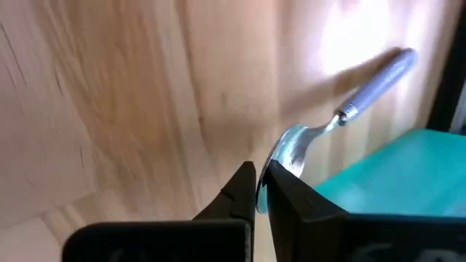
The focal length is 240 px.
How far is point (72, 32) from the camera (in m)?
0.076
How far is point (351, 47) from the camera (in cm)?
14.5
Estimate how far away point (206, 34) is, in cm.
9.8
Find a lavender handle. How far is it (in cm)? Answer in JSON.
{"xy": [397, 68], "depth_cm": 16.7}
